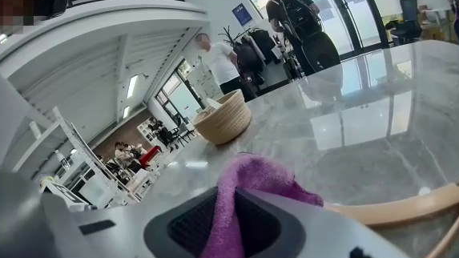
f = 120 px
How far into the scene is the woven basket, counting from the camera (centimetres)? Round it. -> 31 cm
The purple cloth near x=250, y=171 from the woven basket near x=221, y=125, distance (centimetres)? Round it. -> 20 cm
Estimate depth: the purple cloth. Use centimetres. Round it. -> 11 cm
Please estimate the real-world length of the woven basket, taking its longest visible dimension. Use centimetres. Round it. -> 15 cm
